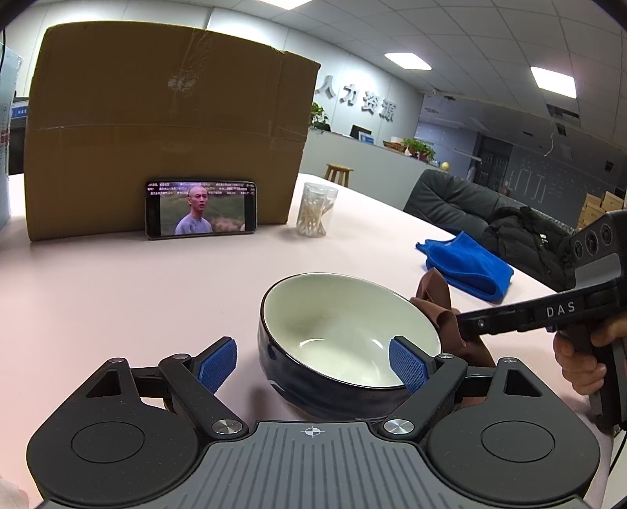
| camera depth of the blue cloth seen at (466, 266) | 436 millimetres |
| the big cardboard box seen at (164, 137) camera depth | 304 millimetres |
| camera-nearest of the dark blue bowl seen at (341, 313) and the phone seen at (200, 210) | The dark blue bowl |
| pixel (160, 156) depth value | 312 millimetres |
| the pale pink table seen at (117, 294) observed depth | 221 millimetres |
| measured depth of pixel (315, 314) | 208 millimetres |
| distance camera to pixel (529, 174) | 4229 millimetres |
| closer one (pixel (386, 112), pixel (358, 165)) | Pixel (358, 165) |
